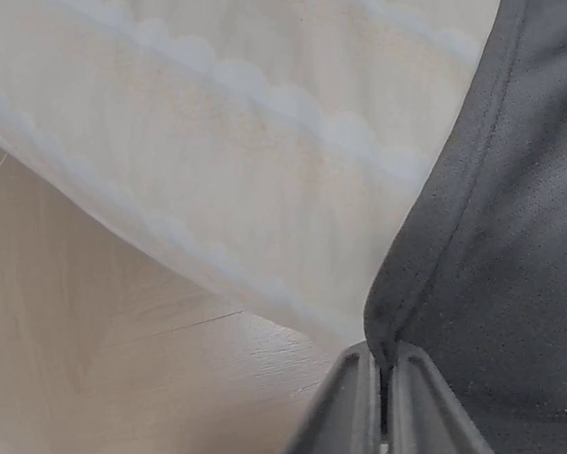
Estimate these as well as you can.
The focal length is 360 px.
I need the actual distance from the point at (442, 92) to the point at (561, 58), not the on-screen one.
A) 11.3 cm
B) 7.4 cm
B
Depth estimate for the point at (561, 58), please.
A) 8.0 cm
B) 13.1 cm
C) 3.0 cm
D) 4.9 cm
B
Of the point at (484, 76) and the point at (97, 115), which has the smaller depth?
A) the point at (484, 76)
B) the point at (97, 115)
A
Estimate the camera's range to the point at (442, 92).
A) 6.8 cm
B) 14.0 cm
B
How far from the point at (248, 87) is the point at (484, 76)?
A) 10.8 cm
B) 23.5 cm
A
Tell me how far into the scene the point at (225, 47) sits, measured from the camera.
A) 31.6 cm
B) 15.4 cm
B
